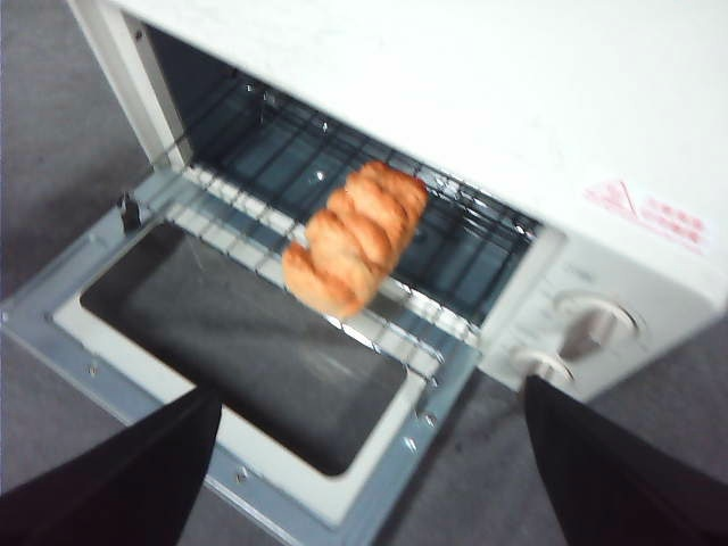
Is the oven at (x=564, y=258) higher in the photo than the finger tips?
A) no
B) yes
B
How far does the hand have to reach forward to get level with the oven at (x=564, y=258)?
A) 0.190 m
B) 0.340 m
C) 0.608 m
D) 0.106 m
D
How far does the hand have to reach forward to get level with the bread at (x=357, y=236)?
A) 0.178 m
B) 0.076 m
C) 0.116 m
A
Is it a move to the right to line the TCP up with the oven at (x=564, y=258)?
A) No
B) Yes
B
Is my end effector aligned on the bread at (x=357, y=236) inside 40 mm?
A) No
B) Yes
B
